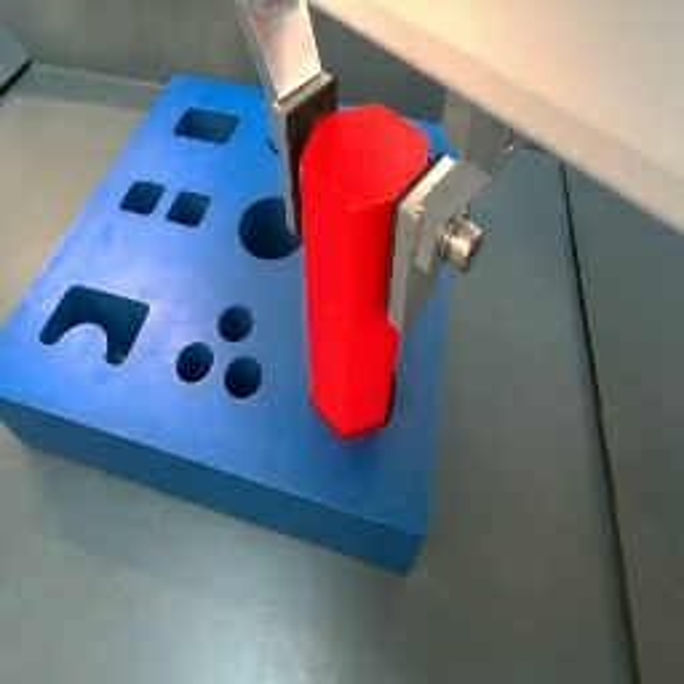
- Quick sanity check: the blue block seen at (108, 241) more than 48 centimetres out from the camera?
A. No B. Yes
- A. No
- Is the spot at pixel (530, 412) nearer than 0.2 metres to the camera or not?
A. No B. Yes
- A. No
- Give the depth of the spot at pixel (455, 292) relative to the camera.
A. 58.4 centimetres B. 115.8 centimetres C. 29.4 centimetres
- C. 29.4 centimetres
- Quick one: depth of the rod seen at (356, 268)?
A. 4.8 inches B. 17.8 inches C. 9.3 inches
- A. 4.8 inches
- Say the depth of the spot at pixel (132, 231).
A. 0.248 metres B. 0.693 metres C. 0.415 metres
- A. 0.248 metres
